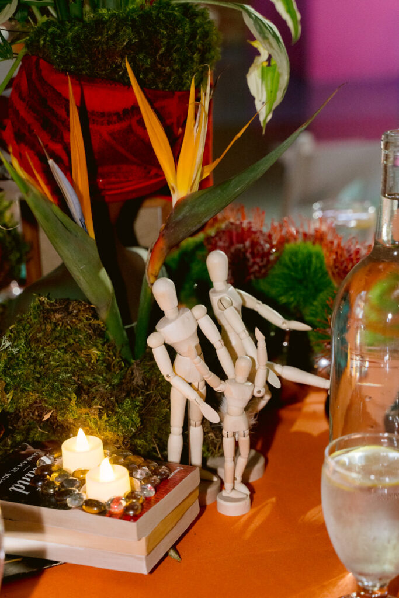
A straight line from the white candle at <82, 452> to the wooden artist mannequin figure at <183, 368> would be 121 millimetres long.
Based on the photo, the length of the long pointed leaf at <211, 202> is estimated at 250 millimetres.
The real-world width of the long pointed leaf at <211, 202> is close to 26 millimetres.
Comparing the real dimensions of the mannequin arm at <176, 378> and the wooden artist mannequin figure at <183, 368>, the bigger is the wooden artist mannequin figure.
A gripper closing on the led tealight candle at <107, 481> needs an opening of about 37 millimetres.
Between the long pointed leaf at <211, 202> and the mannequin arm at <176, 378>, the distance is 168 millimetres.
